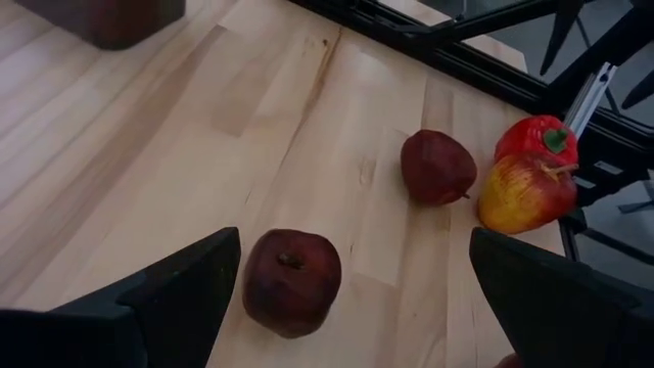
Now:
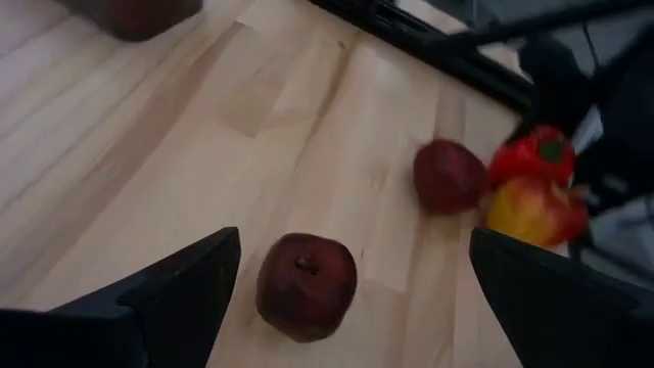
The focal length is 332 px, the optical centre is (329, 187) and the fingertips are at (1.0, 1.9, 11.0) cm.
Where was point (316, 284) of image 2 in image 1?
[299, 279]
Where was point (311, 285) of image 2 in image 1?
[294, 281]
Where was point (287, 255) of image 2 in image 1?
[269, 251]
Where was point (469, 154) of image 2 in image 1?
[456, 144]
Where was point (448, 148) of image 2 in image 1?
[434, 138]
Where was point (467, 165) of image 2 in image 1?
[454, 154]
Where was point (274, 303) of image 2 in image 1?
[258, 299]
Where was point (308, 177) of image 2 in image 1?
[294, 174]
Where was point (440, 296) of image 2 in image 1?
[432, 288]
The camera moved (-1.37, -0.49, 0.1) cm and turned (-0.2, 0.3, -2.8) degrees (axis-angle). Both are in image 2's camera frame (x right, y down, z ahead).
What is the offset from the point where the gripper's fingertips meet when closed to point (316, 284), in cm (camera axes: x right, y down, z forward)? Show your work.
Same point in image 1: (299, 279)
Lens distortion: small
Corrected for the turn = (299, 279) rotated by (0.2, -0.3, 2.8) degrees = (293, 276)
Shift in x = 293 − 316 = -23 px
Pixels from centre = 293 − 329 = -36 px
Depth = (focal length × move right − pixels from centre × move ahead) / shift = (332 × (-1.37) − (-36) × 0.1) / (-23) = (-454.84 − (-3.6)) / (-23) = -451.24 / (-23) = 19.6 cm
Right of the camera = (x − centre x) × depth / focal length = (316 − 329) × 19.6 / 332 = -0.8 cm
Down from the camera = (y − centre y) × depth / focal length = (284 − 187) × 19.6 / 332 = 5.7 cm
Offset = (right, down, depth) − fingertips = (-0.8, 5.7, 19.6) − (1.0, 1.9, 11.0) = (-1.8, 3.8, 8.6) cm
Is that point where the fingertips would close? no
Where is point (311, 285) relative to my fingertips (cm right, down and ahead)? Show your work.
Same point in image 1: (294, 281)
Lens distortion: small
Corrected for the turn = (294, 281) rotated by (0.2, -0.3, 2.8) degrees = (288, 278)
Shift in x = 288 − 311 = -23 px
Pixels from centre = 288 − 329 = -41 px
Depth = (focal length × move right − pixels from centre × move ahead) / shift = (332 × (-1.37) − (-41) × 0.1) / (-23) = (-454.84 − (-4.1)) / (-23) = -450.74 / (-23) = 19.6 cm
Right of the camera = (x − centre x) × depth / focal length = (311 − 329) × 19.6 / 332 = -1.1 cm
Down from the camera = (y − centre y) × depth / focal length = (285 − 187) × 19.6 / 332 = 5.8 cm
Offset = (right, down, depth) − fingertips = (-1.1, 5.8, 19.6) − (1.0, 1.9, 11.0) = (-2.1, 3.9, 8.6) cm
Is that point where the fingertips would close? no
